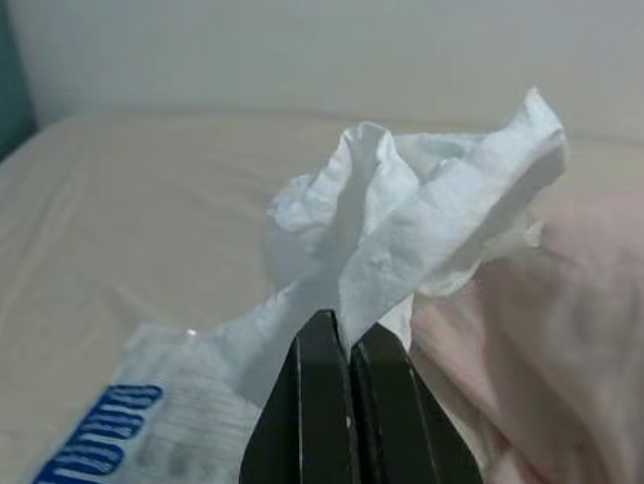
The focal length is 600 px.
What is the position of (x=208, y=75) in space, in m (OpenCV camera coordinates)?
(-0.156, -0.228, 0.825)

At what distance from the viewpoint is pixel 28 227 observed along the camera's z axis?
634 millimetres

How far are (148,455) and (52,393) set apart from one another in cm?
11.5

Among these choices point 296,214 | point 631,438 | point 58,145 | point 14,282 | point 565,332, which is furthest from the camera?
point 58,145

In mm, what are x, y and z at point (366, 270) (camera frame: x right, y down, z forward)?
(7, 5, 104)

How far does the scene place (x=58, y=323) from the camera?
518 millimetres

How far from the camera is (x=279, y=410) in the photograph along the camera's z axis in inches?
3.07

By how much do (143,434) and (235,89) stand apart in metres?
0.550

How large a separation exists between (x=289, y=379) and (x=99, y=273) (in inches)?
21.02

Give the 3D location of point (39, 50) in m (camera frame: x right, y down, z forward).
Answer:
(-0.388, -0.261, 0.811)

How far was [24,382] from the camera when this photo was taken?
0.463 metres

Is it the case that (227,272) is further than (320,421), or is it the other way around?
(227,272)

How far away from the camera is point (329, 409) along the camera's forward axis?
0.247 ft

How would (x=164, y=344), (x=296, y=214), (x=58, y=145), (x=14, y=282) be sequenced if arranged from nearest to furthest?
(x=296, y=214) → (x=164, y=344) → (x=14, y=282) → (x=58, y=145)

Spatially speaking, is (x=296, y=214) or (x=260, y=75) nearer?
(x=296, y=214)

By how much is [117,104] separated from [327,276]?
80.4 centimetres

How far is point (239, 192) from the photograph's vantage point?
2.311ft

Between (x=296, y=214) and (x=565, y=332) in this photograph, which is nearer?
(x=296, y=214)

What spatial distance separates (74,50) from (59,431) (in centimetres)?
57.8

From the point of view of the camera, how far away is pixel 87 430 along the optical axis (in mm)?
414

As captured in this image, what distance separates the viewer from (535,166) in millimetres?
110

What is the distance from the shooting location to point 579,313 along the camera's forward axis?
1.181 ft

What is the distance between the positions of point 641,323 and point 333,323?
29.1cm
